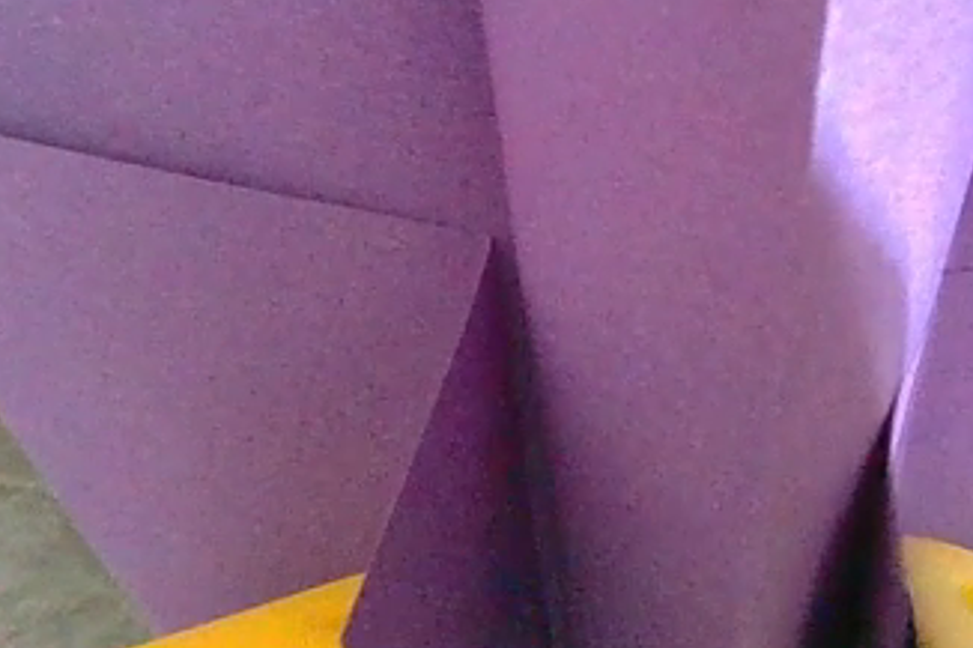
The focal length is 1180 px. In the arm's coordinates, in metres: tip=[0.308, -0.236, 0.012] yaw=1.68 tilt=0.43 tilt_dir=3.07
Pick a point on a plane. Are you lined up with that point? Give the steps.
Plane: pixel (679, 46)
Spot straight below the gripper: (675, 604)
Gap right in the image ≈ -0.001 m
Gap up in the image ≈ 0.042 m
Image right, in the arm's axes = (cos(yaw), sin(yaw)) = (cos(1.68), sin(1.68)) = (-0.109, 0.994)
Image up, in the arm's axes = (-sin(yaw), cos(yaw)) = (-0.994, -0.109)
Move = gap right × image right + gap up × image up = -0.001 × (-0.109, 0.994) + 0.042 × (-0.994, -0.109) = (-0.042, -0.006) m
Goal = tip + move = (0.308, -0.236) + (-0.042, -0.006) = (0.266, -0.242) m
Distance to move = √((-0.042)² + (-0.006)²) = 0.042 m
Lined up (within 0.02 m)? 0.042 ≥ 0.02, so no
